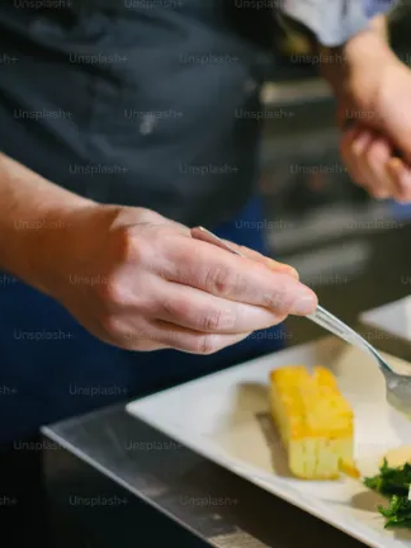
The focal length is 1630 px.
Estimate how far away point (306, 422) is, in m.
1.112
